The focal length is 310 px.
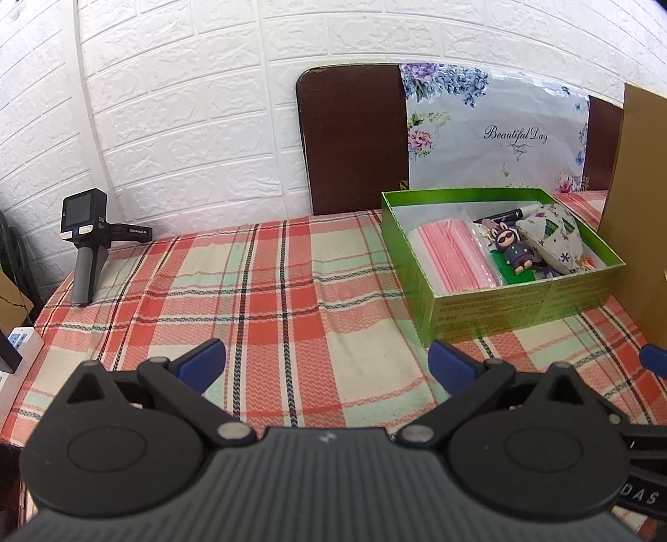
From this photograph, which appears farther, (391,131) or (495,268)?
(391,131)

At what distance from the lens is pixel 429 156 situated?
485 millimetres

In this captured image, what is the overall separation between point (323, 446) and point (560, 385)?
0.239 ft

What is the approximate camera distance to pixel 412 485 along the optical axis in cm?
4.5

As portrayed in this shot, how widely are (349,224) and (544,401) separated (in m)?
0.440

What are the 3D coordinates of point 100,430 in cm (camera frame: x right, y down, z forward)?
(-5.1, 3.7, 5.0)

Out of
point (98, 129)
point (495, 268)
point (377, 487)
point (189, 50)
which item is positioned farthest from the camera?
point (98, 129)

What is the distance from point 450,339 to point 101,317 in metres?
0.436

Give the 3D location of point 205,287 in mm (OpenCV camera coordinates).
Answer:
(-156, 23, 384)

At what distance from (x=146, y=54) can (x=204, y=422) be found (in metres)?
0.542

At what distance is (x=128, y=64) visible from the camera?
1.143ft

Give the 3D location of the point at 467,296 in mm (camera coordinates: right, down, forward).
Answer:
(118, 22, 240)

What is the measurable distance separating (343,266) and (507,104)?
42.9cm

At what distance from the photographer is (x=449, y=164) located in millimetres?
496

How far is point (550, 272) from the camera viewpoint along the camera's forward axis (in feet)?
0.971

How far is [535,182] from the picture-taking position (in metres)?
0.528

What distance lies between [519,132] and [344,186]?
0.362 metres

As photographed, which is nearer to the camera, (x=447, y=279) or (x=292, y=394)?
(x=292, y=394)

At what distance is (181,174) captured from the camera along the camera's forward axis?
47.9 cm

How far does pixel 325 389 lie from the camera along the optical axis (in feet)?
0.843

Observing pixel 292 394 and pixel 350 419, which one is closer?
pixel 350 419

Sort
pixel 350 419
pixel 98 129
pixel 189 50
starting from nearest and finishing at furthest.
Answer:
pixel 350 419
pixel 189 50
pixel 98 129

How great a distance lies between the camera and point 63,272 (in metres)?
0.539
